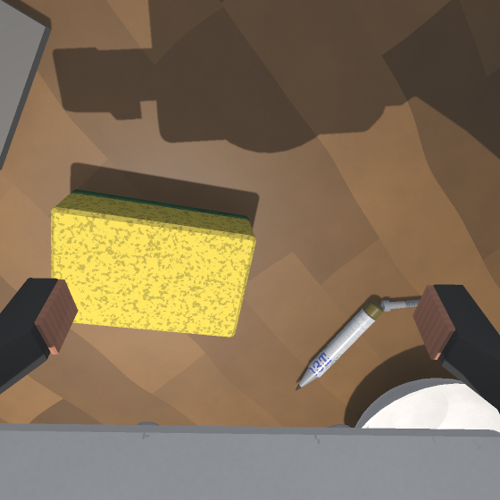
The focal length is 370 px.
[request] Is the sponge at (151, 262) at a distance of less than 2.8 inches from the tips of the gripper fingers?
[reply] no
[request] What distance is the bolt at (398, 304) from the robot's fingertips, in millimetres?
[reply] 179 millimetres
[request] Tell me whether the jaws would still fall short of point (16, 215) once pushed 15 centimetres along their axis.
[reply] no
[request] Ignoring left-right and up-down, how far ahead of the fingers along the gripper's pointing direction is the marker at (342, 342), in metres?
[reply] 0.078 metres
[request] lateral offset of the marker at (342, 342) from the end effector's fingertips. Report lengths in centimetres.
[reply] 6.6 centimetres to the right
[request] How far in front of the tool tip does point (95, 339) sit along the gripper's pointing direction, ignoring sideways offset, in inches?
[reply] 2.8 inches
